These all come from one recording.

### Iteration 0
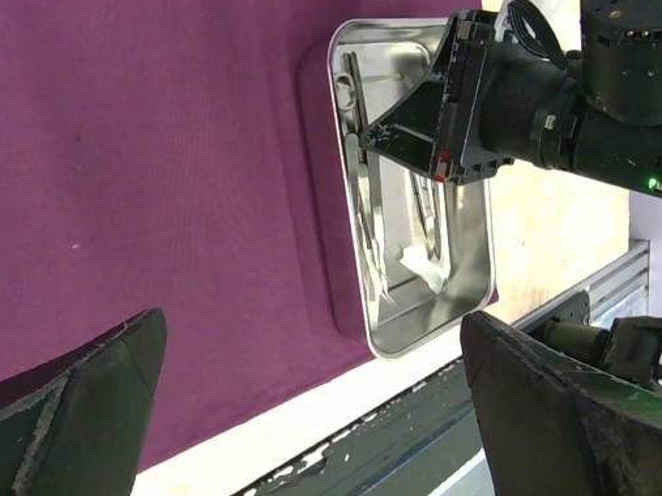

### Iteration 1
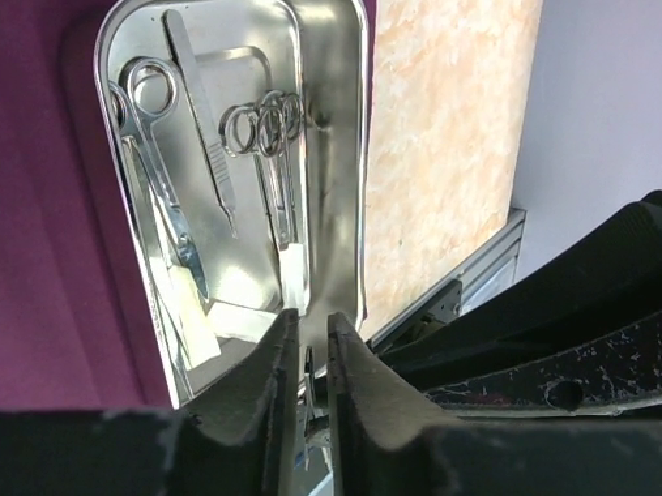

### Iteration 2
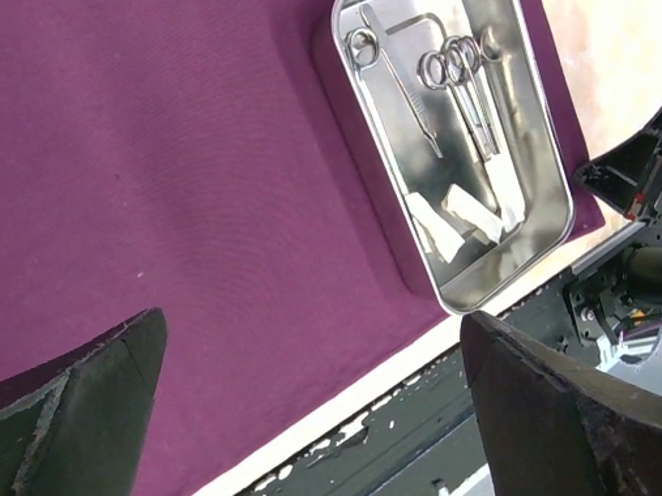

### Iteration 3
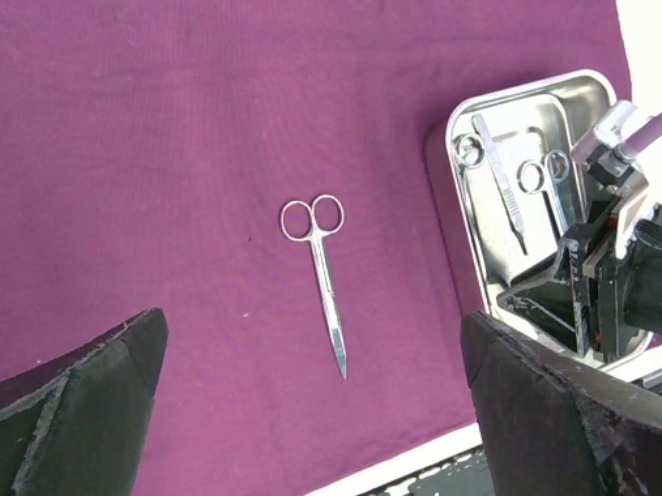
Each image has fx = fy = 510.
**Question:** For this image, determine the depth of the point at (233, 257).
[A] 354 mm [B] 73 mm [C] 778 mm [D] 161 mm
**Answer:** A

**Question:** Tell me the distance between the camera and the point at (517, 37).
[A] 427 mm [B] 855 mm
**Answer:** A

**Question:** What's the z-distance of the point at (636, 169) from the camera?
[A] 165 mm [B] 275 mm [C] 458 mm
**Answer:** B

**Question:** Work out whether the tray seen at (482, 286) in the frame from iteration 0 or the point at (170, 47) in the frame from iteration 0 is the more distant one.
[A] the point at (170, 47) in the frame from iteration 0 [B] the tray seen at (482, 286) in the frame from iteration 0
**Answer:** B

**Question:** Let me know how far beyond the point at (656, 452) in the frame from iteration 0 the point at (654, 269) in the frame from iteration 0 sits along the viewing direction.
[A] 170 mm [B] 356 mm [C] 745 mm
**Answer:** C

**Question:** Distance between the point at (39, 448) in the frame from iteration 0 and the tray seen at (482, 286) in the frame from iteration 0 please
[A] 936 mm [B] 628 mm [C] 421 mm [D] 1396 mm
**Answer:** C

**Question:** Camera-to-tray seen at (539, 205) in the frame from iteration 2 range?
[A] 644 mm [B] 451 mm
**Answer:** B

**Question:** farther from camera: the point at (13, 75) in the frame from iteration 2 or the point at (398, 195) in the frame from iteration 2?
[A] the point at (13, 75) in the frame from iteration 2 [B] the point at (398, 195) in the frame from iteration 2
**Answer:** B

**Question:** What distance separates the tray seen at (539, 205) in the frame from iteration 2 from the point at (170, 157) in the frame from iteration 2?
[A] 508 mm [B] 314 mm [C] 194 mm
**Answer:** B

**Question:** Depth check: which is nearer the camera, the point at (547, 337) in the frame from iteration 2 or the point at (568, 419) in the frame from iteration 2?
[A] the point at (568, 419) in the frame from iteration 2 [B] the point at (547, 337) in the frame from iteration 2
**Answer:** A

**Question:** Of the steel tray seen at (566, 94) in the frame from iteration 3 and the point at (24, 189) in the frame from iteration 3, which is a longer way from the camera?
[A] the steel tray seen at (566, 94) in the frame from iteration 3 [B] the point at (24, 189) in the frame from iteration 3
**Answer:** A

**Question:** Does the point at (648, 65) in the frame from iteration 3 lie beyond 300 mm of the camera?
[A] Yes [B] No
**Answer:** A

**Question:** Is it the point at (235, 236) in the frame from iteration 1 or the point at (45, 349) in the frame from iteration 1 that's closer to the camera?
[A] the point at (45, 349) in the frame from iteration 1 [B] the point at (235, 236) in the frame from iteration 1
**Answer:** A

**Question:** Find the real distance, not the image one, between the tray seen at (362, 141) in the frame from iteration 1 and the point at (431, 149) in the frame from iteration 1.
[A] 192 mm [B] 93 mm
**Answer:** A

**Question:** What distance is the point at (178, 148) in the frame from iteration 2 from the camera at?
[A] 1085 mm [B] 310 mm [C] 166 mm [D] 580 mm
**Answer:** B

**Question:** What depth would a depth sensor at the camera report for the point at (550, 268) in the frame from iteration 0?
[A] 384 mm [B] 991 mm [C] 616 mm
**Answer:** C

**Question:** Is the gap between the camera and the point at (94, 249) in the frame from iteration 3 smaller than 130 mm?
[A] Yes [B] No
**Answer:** B

